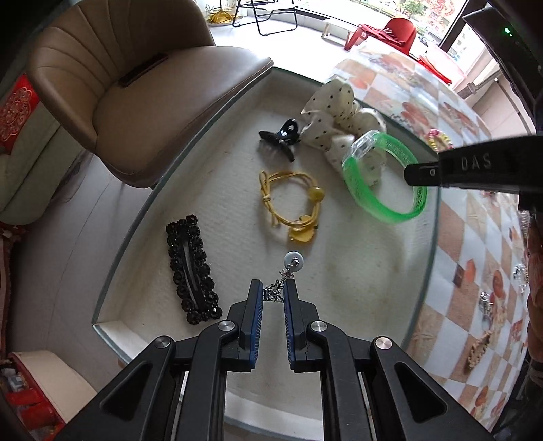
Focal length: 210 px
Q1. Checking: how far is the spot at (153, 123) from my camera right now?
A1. 33.0 cm

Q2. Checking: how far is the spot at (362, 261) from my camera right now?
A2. 16.1 cm

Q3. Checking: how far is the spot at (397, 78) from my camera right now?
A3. 25.8 cm

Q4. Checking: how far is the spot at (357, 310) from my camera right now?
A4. 15.1 cm

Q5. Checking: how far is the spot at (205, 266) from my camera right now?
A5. 14.3 cm

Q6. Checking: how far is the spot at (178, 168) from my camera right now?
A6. 14.0 cm

